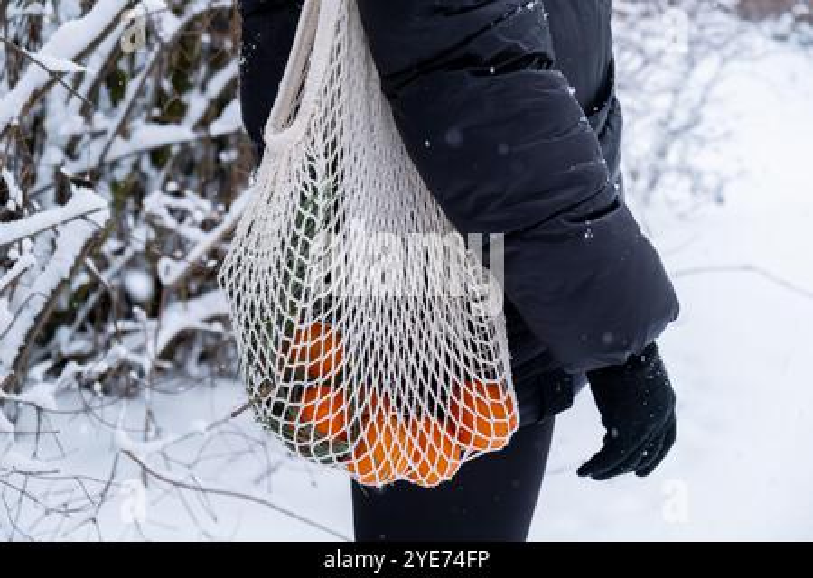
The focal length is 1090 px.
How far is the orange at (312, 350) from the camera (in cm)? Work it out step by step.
Endpoints: (287, 355), (343, 355)
Actual size ≈ 6.4 cm
Size in pixels = 343 - 287 = 56 px
Distance from the camera = focal length × actual size / size in pixels = 1090 × 6.4 / 56 = 124.6 cm
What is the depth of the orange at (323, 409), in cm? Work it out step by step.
Endpoints: (324, 385), (324, 437)
Actual size ≈ 5.9 cm
Size in pixels = 437 - 385 = 52 px
Distance from the camera = focal length × actual size / size in pixels = 1090 × 5.9 / 52 = 123.7 cm
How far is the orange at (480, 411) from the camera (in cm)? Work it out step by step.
Endpoints: (478, 380), (478, 452)
Actual size ≈ 8.4 cm
Size in pixels = 452 - 380 = 72 px
Distance from the camera = focal length × actual size / size in pixels = 1090 × 8.4 / 72 = 127.2 cm
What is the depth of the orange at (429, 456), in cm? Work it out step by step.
Endpoints: (432, 418), (432, 487)
Actual size ≈ 8.0 cm
Size in pixels = 487 - 418 = 69 px
Distance from the camera = focal length × actual size / size in pixels = 1090 × 8.0 / 69 = 126.4 cm
